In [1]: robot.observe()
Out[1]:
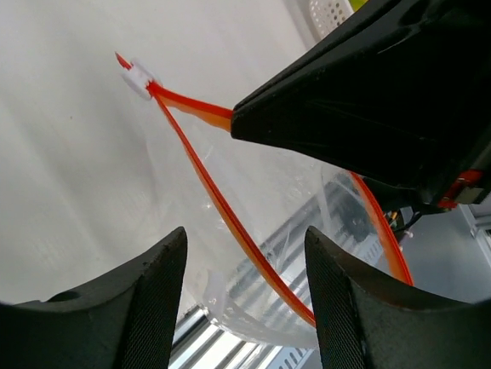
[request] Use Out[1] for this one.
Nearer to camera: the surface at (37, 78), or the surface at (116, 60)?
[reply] surface at (37, 78)
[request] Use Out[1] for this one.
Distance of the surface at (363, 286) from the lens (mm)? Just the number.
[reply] 81
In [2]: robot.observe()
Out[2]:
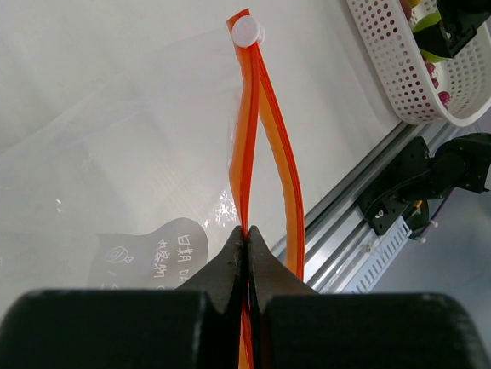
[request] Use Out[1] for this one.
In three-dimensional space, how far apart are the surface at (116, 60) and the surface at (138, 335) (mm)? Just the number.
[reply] 356
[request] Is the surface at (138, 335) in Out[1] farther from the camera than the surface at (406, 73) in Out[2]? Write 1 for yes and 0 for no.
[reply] 0
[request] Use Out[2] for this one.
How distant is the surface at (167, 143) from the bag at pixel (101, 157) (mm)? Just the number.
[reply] 66
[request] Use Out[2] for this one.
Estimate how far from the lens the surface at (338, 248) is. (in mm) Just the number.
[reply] 448
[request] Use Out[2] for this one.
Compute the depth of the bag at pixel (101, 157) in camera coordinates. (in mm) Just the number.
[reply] 310
